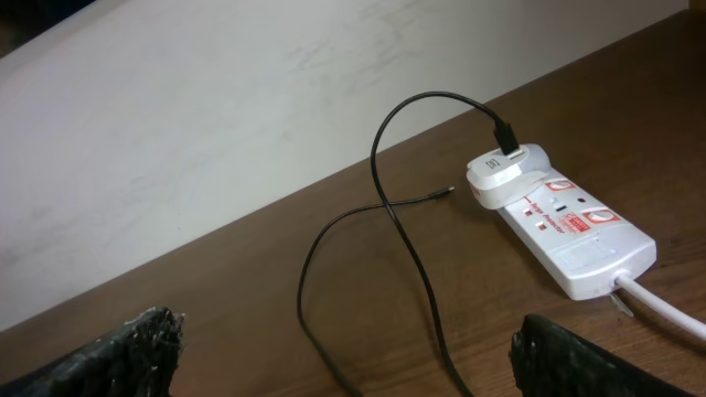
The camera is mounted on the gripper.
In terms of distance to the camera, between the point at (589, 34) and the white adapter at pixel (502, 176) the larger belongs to the point at (589, 34).
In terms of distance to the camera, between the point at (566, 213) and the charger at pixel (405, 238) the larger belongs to the charger at pixel (405, 238).
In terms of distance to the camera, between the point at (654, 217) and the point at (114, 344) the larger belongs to the point at (654, 217).
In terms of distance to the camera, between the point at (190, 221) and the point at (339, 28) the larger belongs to the point at (190, 221).
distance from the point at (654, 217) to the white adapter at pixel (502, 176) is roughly 0.118 m
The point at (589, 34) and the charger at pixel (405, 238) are 0.471 m apart.
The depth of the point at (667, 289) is 0.233 m.
